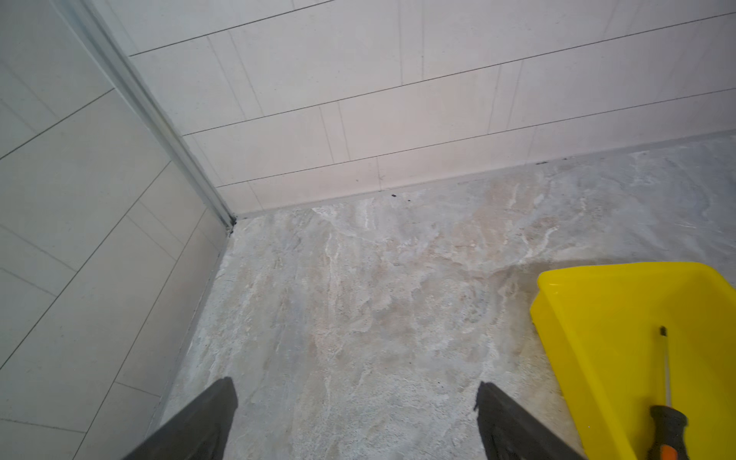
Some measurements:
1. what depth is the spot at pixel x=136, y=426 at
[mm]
378 millimeters
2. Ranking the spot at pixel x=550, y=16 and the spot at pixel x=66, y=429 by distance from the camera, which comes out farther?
The spot at pixel x=550, y=16
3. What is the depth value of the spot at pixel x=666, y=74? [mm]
458 millimeters
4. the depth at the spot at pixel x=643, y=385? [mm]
294 millimeters
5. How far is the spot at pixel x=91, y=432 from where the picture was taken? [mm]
328 millimeters
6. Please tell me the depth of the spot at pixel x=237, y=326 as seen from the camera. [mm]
438 millimeters
